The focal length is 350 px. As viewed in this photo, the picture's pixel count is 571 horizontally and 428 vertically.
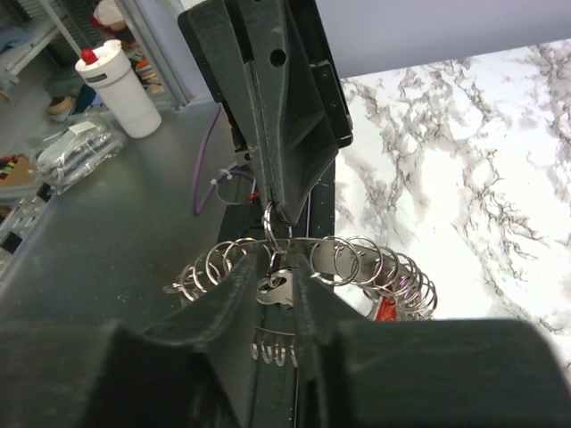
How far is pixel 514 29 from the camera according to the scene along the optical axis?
60.7 centimetres

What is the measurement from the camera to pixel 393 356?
0.104 ft

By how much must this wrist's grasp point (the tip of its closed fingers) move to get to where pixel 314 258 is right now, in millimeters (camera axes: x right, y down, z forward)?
(18, -1, 7)

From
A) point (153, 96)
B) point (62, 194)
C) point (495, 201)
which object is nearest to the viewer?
point (495, 201)

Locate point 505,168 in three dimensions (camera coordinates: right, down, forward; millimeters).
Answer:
(282, -61, 450)

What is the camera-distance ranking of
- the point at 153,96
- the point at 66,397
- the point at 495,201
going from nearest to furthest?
1. the point at 66,397
2. the point at 495,201
3. the point at 153,96

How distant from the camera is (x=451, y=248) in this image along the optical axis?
0.40 m

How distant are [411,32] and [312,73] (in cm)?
54.4

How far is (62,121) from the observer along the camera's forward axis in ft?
7.99

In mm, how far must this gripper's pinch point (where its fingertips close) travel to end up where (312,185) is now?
52

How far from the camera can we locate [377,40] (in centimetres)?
64.5

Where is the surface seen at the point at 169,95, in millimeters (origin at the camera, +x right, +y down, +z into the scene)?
(-254, -257, 744)

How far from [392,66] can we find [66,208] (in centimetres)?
66.9

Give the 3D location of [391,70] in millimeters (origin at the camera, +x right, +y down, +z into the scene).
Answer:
(194, -272, 653)

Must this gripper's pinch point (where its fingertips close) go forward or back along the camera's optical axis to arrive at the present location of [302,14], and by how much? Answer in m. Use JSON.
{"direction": "forward", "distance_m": 0.042}

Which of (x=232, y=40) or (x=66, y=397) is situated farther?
(x=232, y=40)

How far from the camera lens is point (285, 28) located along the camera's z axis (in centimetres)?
16.7

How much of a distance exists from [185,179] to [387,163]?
333mm

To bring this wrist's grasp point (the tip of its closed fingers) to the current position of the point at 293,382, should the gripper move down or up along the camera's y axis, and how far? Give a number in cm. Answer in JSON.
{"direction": "down", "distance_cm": 14.9}

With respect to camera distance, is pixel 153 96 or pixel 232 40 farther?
pixel 153 96

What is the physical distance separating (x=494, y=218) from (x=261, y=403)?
334 millimetres

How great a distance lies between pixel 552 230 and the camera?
0.38 meters

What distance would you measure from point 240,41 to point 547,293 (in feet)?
1.21

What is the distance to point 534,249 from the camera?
37.6 cm

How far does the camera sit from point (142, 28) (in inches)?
25.40

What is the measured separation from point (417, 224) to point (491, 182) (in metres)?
0.11

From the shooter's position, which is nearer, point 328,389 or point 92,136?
point 328,389
